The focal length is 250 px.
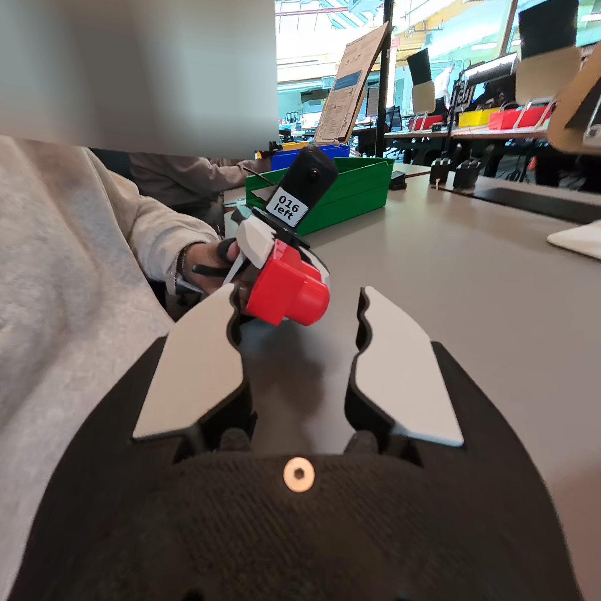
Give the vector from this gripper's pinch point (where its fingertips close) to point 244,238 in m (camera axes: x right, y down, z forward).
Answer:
(-0.038, -0.036, 0.027)

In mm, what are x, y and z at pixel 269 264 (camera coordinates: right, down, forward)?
(-17, -19, 134)

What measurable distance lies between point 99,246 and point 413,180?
855 mm

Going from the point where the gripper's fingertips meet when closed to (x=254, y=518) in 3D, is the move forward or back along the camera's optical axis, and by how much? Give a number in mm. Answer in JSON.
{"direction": "back", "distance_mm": 101}

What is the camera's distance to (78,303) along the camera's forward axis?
0.224m

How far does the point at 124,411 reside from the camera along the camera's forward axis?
0.215ft

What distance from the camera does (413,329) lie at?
97 mm

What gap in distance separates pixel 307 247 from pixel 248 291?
7.8cm

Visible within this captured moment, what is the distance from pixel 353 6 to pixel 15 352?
23.845 feet

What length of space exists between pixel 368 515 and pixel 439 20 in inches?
311.60

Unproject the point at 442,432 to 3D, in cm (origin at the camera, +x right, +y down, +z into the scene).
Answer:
(3.5, 3.3, 6.3)

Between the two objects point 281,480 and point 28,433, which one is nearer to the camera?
point 281,480

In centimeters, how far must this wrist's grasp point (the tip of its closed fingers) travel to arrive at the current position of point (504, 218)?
52.8

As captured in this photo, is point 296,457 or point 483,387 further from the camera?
point 483,387

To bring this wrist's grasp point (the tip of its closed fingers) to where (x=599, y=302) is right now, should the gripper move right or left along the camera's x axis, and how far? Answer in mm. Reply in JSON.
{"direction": "right", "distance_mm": 315}

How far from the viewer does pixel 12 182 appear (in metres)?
0.190

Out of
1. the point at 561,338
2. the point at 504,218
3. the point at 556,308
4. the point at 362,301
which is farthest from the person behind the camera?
the point at 504,218

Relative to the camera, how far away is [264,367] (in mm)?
246

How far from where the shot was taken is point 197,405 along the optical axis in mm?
68

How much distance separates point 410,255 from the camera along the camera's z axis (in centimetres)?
39.8

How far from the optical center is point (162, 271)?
326 millimetres

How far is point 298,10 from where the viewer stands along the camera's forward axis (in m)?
4.793

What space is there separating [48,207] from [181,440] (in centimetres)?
26.9

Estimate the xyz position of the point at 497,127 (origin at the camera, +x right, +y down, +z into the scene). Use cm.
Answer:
(143.4, -126.0, 183.8)

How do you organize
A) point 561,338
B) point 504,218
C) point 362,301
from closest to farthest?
point 362,301, point 561,338, point 504,218

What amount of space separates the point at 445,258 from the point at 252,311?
35.5 centimetres

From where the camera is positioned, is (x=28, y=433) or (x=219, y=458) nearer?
(x=219, y=458)
